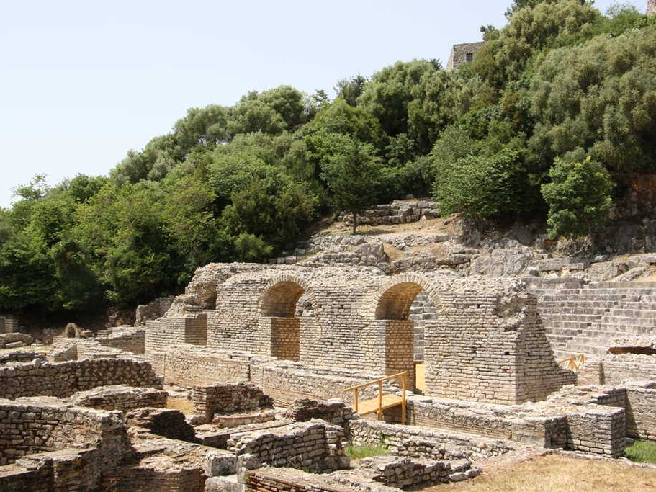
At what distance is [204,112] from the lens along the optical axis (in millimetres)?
49912

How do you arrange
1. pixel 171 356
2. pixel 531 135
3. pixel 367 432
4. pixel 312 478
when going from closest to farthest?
pixel 312 478 < pixel 367 432 < pixel 171 356 < pixel 531 135

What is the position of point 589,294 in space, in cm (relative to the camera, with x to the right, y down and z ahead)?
(744, 137, 1956)

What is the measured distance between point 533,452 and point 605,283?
13107 mm

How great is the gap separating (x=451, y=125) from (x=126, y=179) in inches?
885

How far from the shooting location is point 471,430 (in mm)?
10037

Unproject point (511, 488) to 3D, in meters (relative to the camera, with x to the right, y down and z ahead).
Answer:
(1.96, 2.58, 7.31)

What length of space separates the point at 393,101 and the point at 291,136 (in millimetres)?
6818

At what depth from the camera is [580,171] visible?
25141mm

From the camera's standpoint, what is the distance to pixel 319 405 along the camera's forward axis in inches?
393

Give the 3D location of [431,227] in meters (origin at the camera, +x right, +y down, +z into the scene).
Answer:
(4.68, -0.85, 30.92)

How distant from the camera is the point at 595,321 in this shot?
17.8 m

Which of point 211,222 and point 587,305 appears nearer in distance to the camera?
point 587,305

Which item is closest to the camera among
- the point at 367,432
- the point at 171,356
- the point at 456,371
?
the point at 367,432

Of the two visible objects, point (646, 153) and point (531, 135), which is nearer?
point (646, 153)

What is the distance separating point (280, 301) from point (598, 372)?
24.1 ft

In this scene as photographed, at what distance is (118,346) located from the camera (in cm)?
2016

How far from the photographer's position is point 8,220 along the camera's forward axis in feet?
111

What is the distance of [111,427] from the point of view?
729cm

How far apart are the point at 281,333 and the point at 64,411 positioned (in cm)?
872

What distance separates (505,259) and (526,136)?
27.2ft

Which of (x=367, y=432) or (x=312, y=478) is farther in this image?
(x=367, y=432)

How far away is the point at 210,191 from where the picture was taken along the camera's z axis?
32.1 meters
